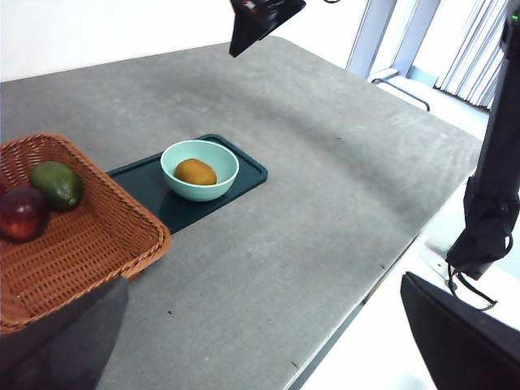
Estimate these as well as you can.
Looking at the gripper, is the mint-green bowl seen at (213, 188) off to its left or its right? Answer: Left
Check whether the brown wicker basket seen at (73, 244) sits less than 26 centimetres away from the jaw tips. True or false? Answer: False
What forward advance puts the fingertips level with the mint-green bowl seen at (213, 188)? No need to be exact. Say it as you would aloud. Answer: Forty-two centimetres
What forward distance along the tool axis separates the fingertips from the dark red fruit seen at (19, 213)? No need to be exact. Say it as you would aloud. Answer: Twenty-nine centimetres
